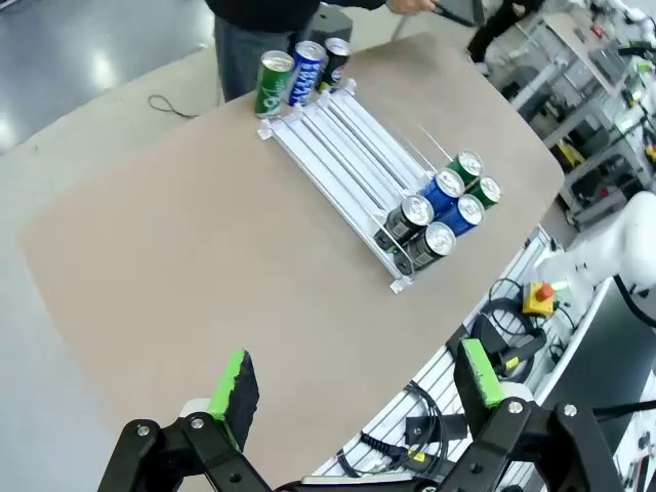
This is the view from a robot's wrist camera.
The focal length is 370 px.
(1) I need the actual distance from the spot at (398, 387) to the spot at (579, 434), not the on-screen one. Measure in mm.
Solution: about 530 millimeters
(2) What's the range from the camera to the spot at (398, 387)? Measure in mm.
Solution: about 573 millimeters
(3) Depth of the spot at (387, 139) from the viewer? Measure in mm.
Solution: about 732 millimeters
